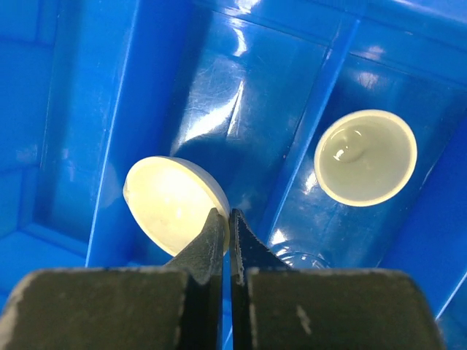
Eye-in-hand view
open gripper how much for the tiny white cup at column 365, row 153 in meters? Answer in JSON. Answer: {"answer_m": 0.044}
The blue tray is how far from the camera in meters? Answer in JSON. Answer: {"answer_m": 0.168}
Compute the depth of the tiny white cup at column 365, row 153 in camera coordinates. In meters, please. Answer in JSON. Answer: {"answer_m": 0.157}
